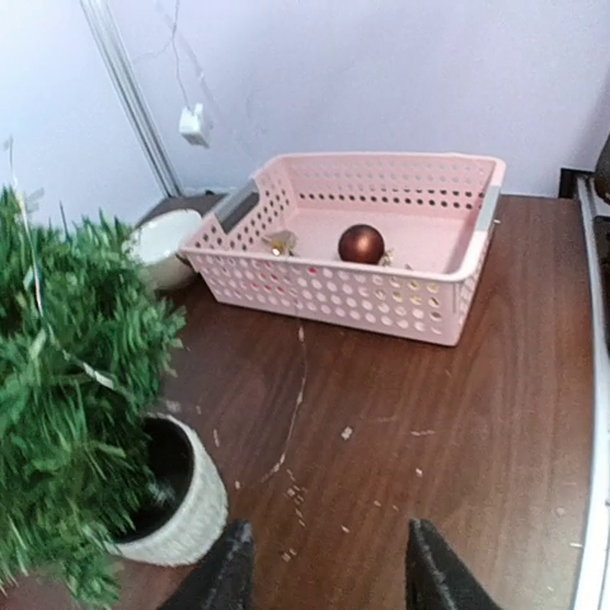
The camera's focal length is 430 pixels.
**How far across, left or right, is the dark red ball seen at column 361, row 244 from the jaws? Answer in centimetres.**
right 3.0

**What forward distance along the tool axis separates the fingertips from the dark red ball seen at column 361, row 244? Answer in centimetres. Leave out the unit.**
34.8

